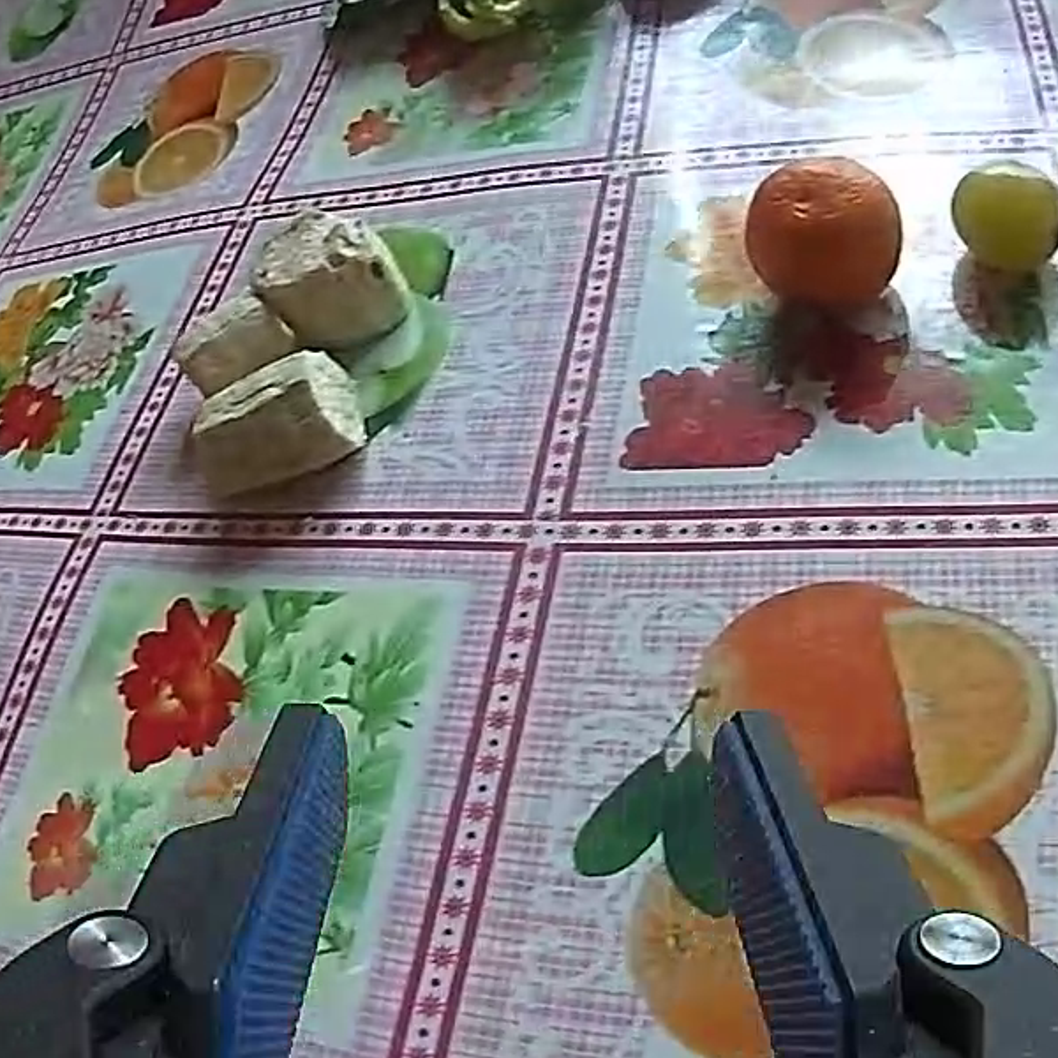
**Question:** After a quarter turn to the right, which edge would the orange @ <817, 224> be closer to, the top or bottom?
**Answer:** bottom

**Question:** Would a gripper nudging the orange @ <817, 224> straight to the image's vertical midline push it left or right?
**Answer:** left

